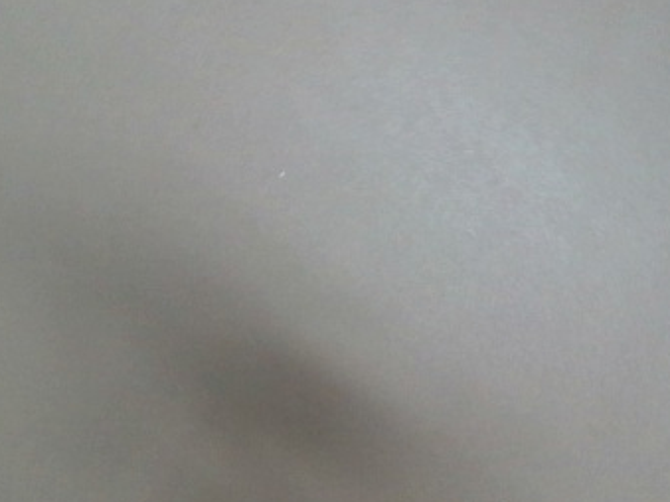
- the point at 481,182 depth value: 34 cm.
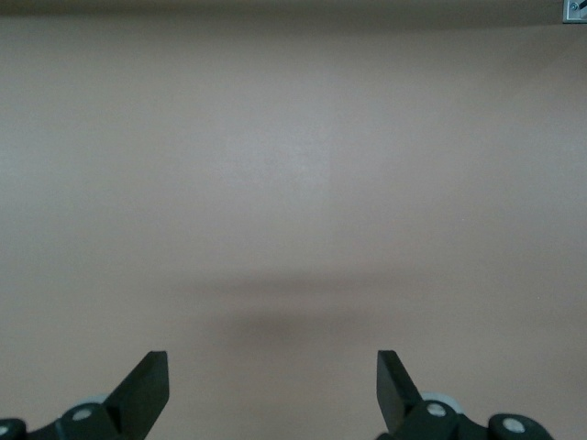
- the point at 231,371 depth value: 59 cm.
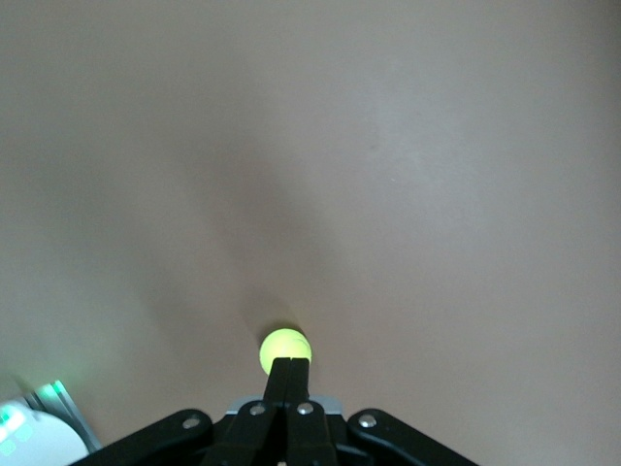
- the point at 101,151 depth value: 46 cm.
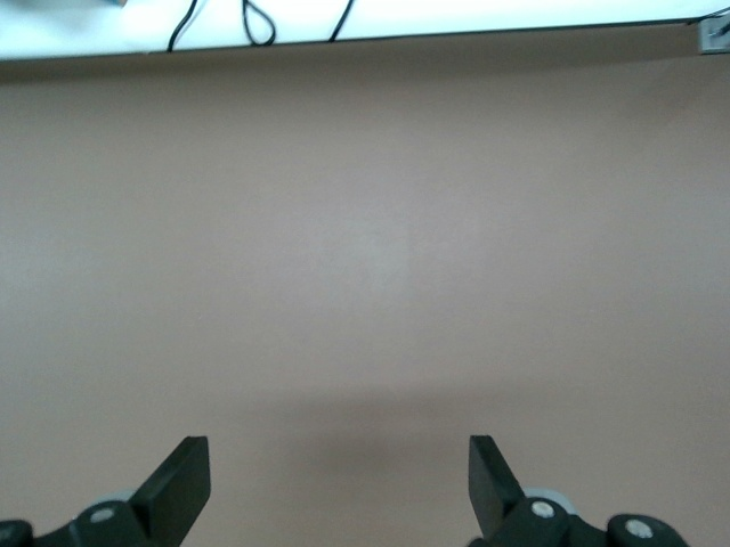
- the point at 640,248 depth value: 54 cm.
